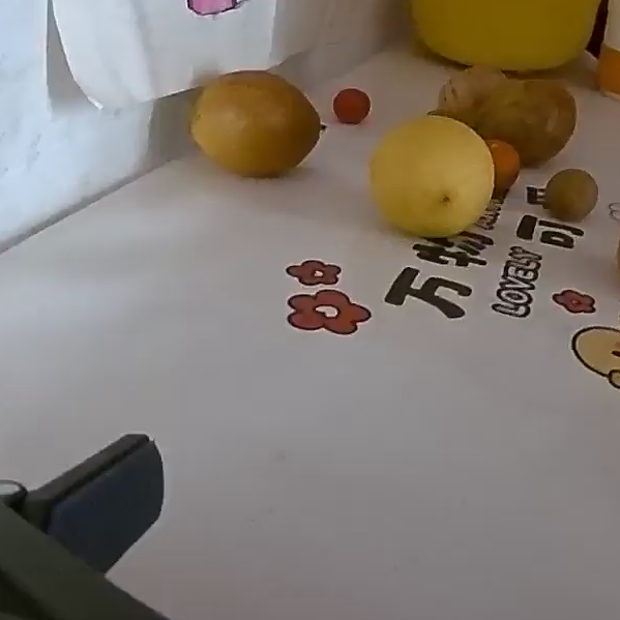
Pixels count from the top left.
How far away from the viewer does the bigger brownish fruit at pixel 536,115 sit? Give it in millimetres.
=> 444 mm or so.
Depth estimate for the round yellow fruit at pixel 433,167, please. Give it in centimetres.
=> Depth: 33 cm.
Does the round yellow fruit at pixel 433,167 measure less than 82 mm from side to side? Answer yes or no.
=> Yes
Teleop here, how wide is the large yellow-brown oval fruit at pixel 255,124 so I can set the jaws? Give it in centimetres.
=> My estimate is 6 cm.
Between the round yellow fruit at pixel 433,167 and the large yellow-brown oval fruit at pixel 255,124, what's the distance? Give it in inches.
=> Approximately 4 in.
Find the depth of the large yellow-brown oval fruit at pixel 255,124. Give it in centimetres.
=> 37 cm.
